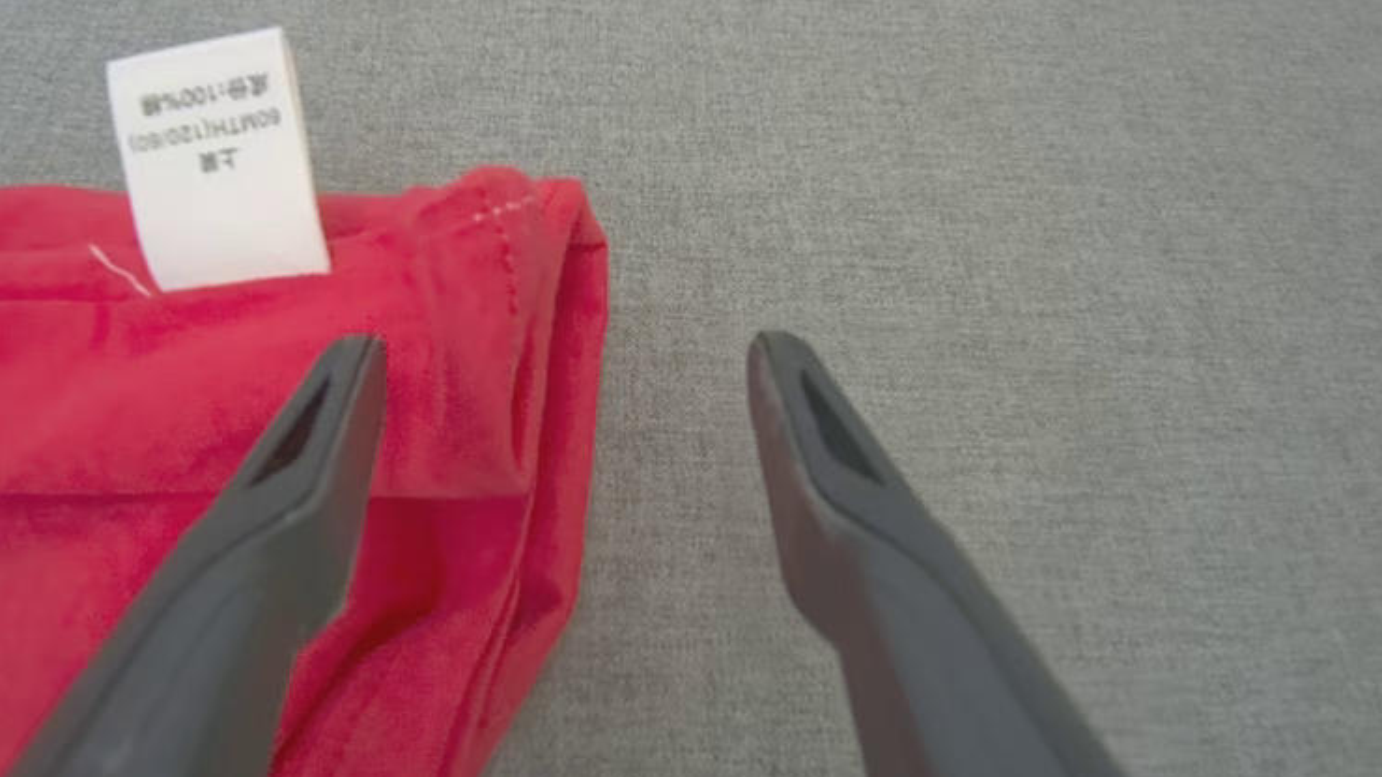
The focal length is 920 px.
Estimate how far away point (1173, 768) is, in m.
0.133
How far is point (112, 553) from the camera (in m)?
0.128
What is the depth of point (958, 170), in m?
0.193
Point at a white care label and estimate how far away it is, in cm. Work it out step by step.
Position in the image: (210, 118)
Endpoints: (194, 44), (238, 281)
Apparent size = sqrt((238 - 194)^2 + (281 - 44)^2) = 241 px
Actual size ≈ 3.3 cm
Distance = focal length * actual size / apparent size = 920 * 3.3 / 241 = 12.6 cm
